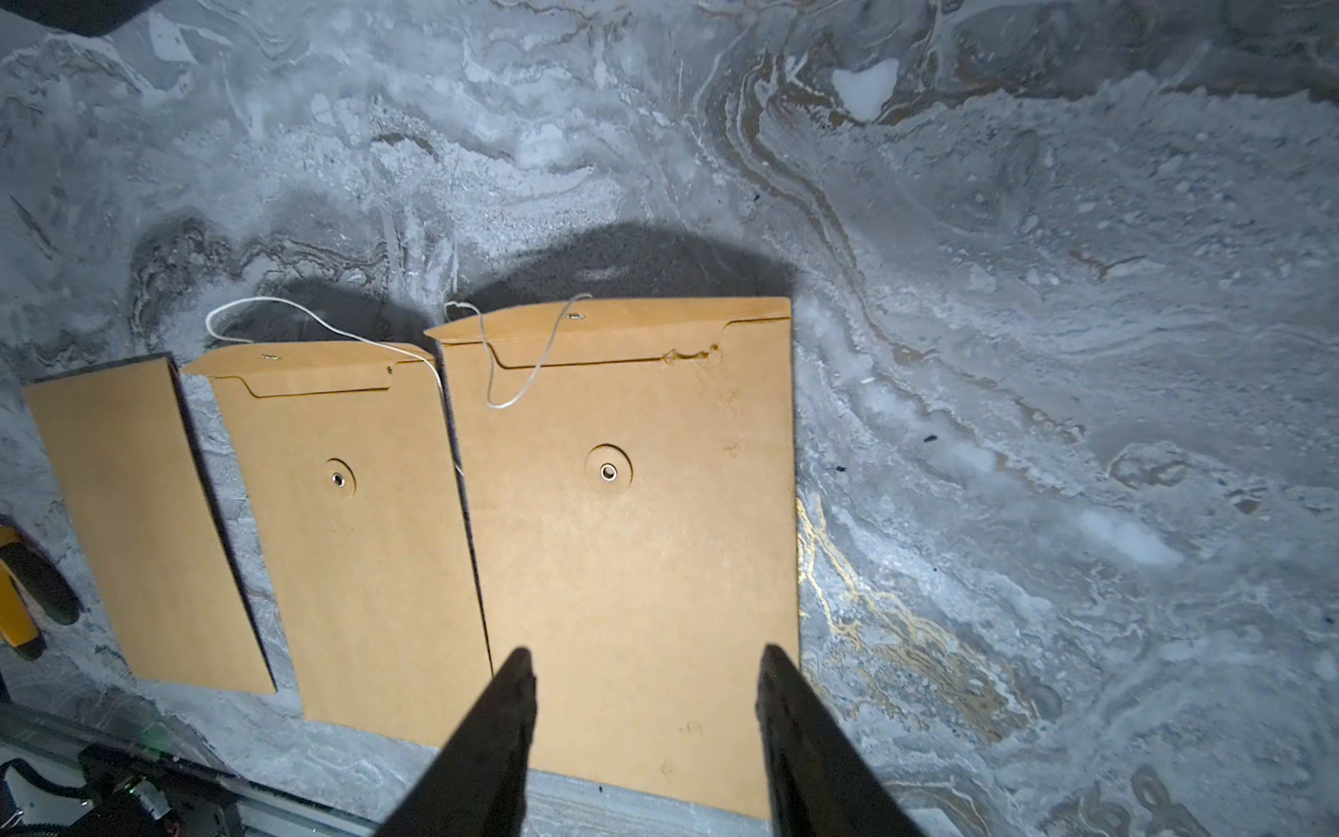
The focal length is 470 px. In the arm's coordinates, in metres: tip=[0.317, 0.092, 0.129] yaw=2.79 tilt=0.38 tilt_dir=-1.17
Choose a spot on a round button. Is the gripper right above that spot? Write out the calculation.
Round button: pixel (607, 460)
Where the gripper would land: (723, 477)
Gap right in the image ≈ -0.056 m
Gap up in the image ≈ 0.002 m
Image right, in the arm's axes = (cos(yaw), sin(yaw)) = (cos(2.79), sin(2.79)) = (-0.939, 0.344)
Image up, in the arm's axes = (-sin(yaw), cos(yaw)) = (-0.344, -0.939)
Move = gap right · image right + gap up · image up = -0.056 · (-0.939, 0.344) + 0.002 · (-0.344, -0.939) = (0.052, -0.021) m
New position = tip + move = (0.317, 0.092) + (0.052, -0.021) = (0.369, 0.071) m
Distance to move = √(0.052² + (-0.021)²) = 0.056 m
Lined up (within 0.02 m)? 0.056 ≥ 0.02, so no
